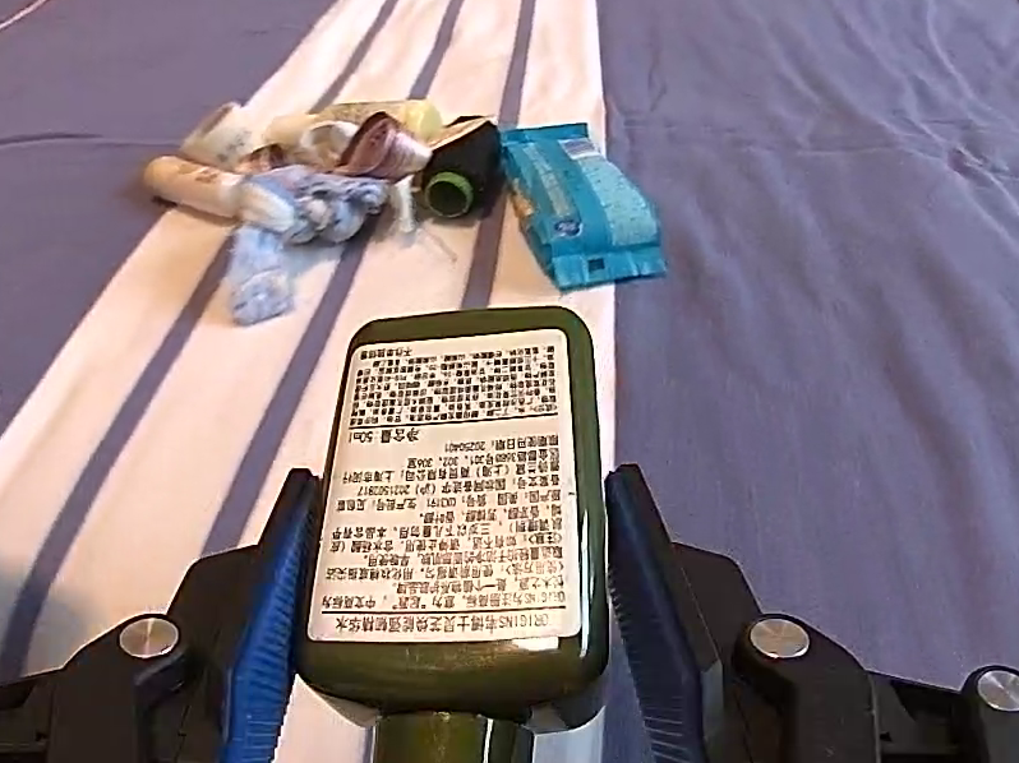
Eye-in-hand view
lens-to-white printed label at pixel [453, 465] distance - 0.103m
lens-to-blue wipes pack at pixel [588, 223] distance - 0.271m
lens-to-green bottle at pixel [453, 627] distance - 0.086m
